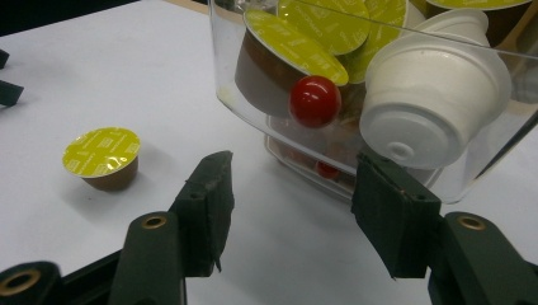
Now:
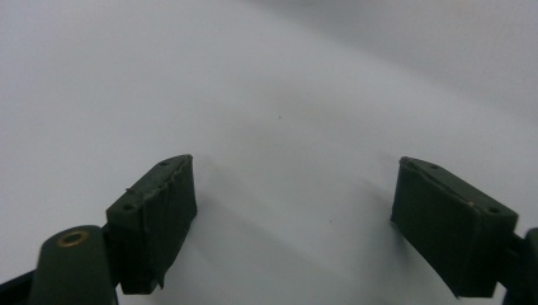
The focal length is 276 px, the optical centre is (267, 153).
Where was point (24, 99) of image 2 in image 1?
out of view
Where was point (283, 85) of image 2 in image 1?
out of view
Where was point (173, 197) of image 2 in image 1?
on the gripper
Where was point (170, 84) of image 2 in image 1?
out of view
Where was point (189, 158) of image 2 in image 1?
on the gripper
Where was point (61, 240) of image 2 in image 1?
on the gripper
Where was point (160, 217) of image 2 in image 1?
on the gripper
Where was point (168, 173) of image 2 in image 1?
on the gripper
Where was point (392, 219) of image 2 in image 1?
on the gripper
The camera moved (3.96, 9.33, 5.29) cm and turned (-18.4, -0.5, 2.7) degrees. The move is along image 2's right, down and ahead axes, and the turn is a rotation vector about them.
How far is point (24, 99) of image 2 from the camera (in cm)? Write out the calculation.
In image 1: out of view, so can't triangulate
Depth by eye: about 12.2 cm
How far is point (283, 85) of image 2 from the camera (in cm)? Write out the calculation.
In image 1: out of view, so can't triangulate
Depth by eye: about 13.1 cm
